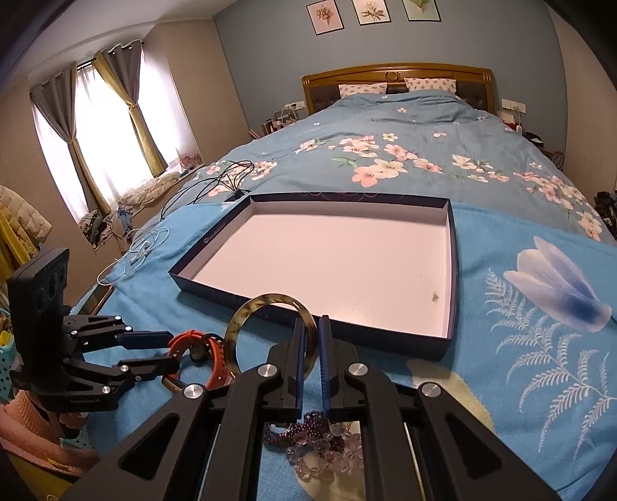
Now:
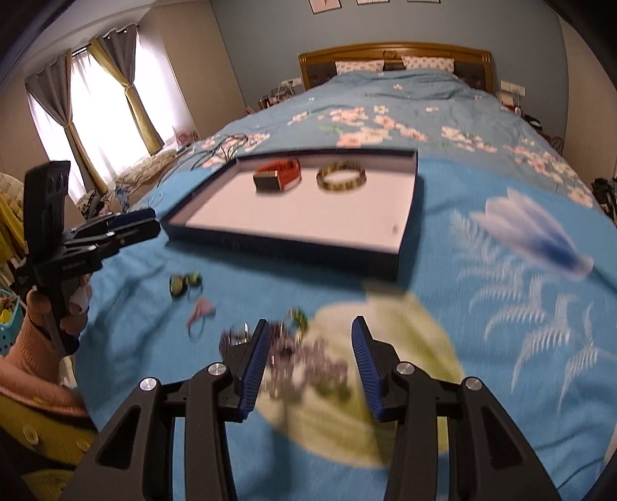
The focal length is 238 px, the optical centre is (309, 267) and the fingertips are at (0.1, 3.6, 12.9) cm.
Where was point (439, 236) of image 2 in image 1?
[477, 302]
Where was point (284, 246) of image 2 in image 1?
[320, 323]
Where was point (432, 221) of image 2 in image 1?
[469, 283]
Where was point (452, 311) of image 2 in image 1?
[492, 385]
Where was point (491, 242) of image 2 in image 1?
[524, 305]
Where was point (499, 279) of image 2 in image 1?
[532, 345]
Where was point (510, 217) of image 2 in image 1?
[540, 271]
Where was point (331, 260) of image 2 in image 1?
[376, 342]
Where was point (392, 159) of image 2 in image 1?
[422, 209]
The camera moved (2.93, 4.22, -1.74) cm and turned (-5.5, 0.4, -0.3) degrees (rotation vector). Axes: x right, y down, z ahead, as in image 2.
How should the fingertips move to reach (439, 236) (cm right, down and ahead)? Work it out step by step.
In image 1: (477, 302)
Lens distortion: too large to triangulate
Depth: about 18.5 cm
Right of the camera: about 11.4 cm
Down from the camera: about -2.7 cm
Offset = (right, down, depth) - fingertips = (11.4, -2.7, 18.5) - (0.1, 3.6, 12.9) = (11.3, -6.3, 5.6) cm
Would the fingertips close on that exact spot? no
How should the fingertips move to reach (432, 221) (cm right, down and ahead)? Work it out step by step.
In image 1: (469, 283)
Lens distortion: too large to triangulate
Depth: about 20.0 cm
Right of the camera: about 11.6 cm
Down from the camera: about -4.4 cm
Offset = (right, down, depth) - fingertips = (11.6, -4.4, 20.0) - (0.1, 3.6, 12.9) = (11.5, -8.0, 7.1) cm
Would the fingertips close on that exact spot? no
